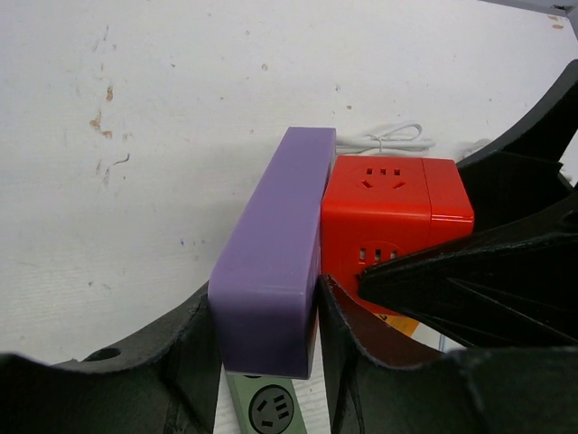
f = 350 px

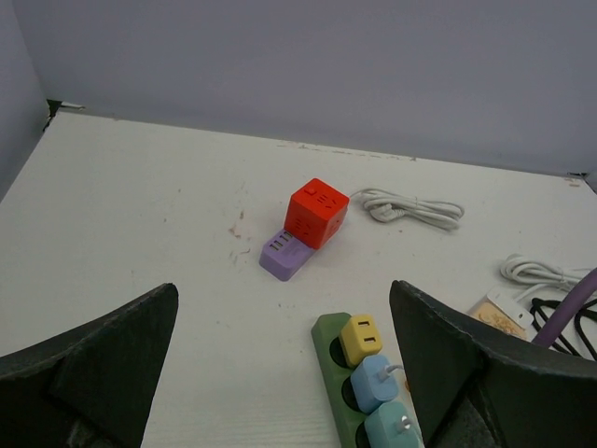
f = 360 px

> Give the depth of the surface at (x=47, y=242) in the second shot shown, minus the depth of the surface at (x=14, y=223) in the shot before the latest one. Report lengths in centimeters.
17.0 centimeters.
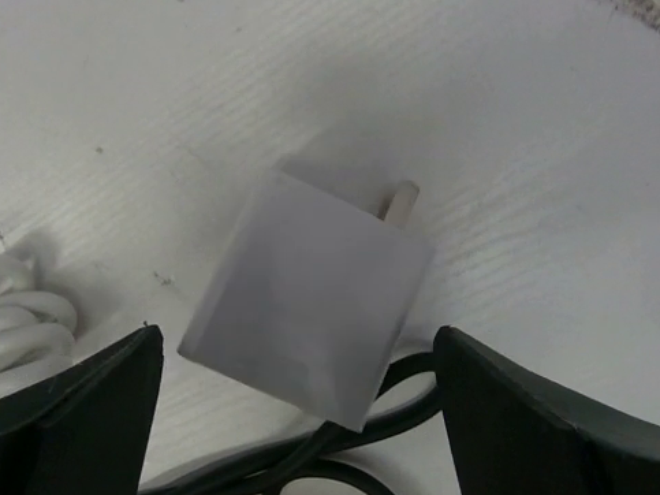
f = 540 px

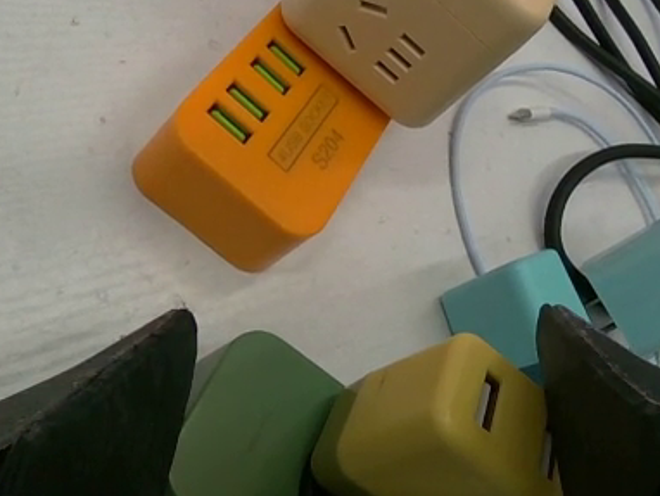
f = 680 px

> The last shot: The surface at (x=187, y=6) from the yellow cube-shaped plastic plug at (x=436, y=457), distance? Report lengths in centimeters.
16.4 centimeters.
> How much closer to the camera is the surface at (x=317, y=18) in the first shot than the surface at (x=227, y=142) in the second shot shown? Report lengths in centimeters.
20.6 centimeters.
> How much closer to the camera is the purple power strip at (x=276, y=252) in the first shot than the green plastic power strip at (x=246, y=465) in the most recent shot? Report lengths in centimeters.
2.8 centimeters.
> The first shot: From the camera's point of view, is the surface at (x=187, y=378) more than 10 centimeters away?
No.
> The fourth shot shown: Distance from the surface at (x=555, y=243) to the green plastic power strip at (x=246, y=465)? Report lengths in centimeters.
16.9 centimeters.
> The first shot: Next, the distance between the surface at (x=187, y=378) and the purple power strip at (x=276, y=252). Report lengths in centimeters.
5.1 centimeters.
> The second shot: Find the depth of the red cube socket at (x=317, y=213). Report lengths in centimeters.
44.8 centimeters.
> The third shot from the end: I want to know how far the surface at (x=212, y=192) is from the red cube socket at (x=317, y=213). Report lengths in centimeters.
19.4 centimeters.
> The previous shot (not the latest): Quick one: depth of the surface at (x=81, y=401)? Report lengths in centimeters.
9.2 centimeters.
